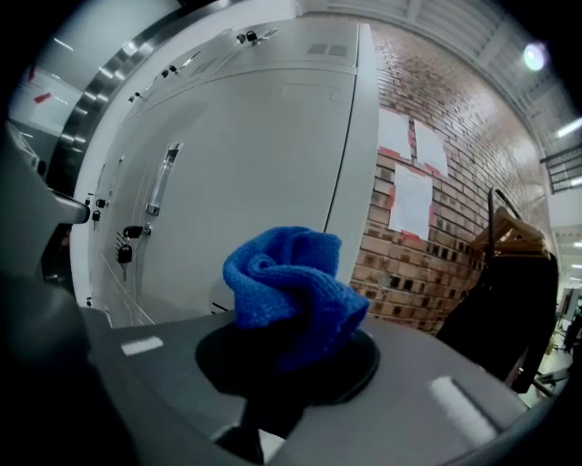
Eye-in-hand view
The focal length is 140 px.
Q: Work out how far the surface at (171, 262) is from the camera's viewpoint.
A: Maybe 5.1 inches.
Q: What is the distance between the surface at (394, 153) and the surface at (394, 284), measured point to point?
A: About 23.0 inches.
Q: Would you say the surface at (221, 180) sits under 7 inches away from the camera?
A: yep
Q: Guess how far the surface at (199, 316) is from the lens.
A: It's about 4.7 inches away.
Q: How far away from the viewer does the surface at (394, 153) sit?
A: Estimated at 19.6 inches.
